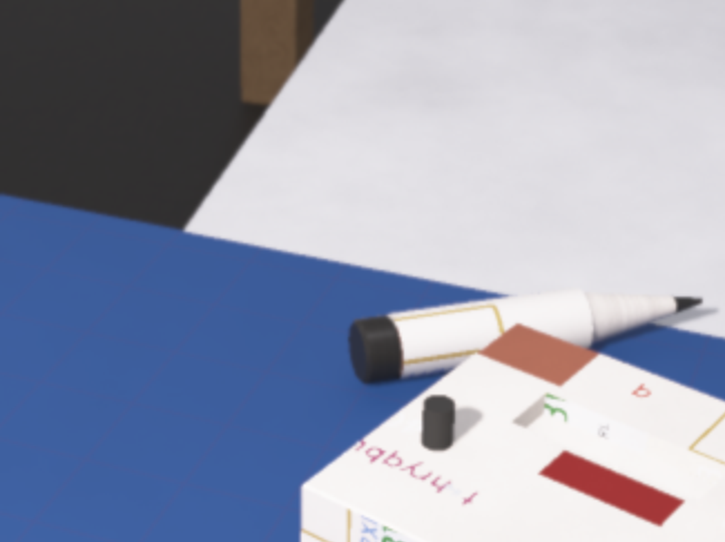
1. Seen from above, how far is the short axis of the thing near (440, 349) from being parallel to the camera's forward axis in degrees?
18
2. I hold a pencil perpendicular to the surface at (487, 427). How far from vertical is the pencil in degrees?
0
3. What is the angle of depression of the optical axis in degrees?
30
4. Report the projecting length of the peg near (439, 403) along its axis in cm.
1
